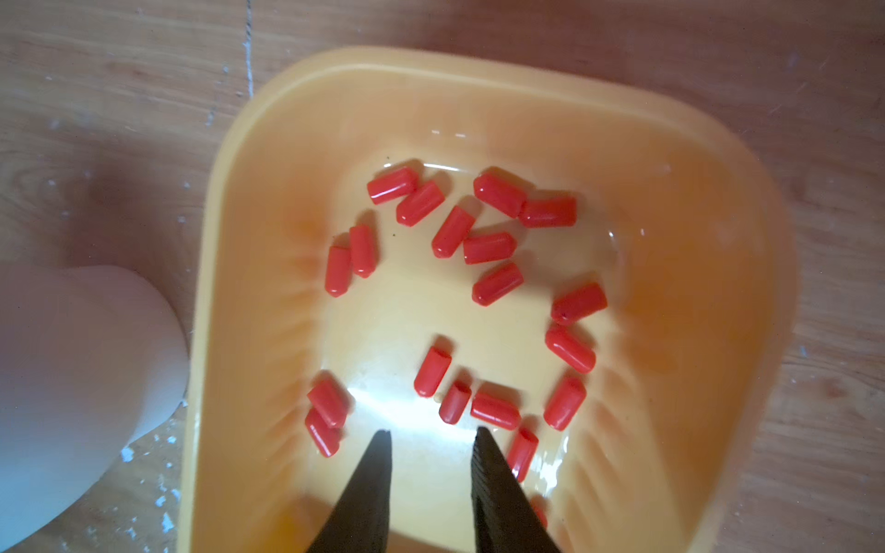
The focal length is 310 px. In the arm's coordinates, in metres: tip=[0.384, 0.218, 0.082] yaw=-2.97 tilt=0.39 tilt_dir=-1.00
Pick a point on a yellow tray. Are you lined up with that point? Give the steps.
Yellow tray: at (239, 239)
Spot straight below the gripper: (454, 361)
Gap right in the picture ≈ -0.072 m
Gap up in the picture ≈ 0.058 m
Picture right, in the arm's axes = (cos(yaw), sin(yaw)) = (cos(-2.97), sin(-2.97)) = (-0.985, -0.171)
Picture up, in the arm's axes = (-sin(yaw), cos(yaw)) = (0.171, -0.985)
Move = gap right × picture right + gap up × picture up = -0.072 × (-0.985, -0.171) + 0.058 × (0.171, -0.985) = (0.081, -0.045) m
Goal = tip + move = (0.384, 0.218) + (0.081, -0.045) = (0.465, 0.173) m
Length of the move = √(0.081² + (-0.045)²) = 0.093 m
Lined up (within 0.02 m)? 0.093 ≥ 0.02, so no
